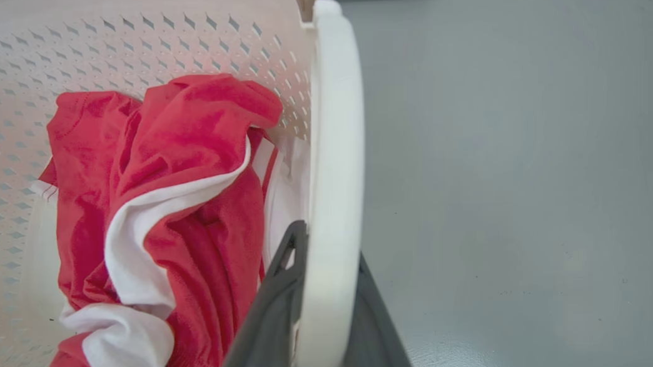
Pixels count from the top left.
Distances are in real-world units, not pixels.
**Please estimate how far the spot at <107, 105> lies from the spot at <101, 130>.**
about 1.7 centimeters

**For this image, determine the depth of the spot at <22, 162>.**
about 21.5 centimeters

**At what distance from the camera does the spot at <107, 105> appear?**
about 20.0 centimeters

**For this image, determine the depth of the spot at <19, 129>.**
about 20.7 centimeters

**Estimate the distance that separates the spot at <71, 132> and the spot at <22, 162>.**
about 6.0 centimeters

**the depth at the spot at <1, 245>?**
about 20.3 centimeters

**Range to the spot at <71, 132>?**
about 20.0 centimeters

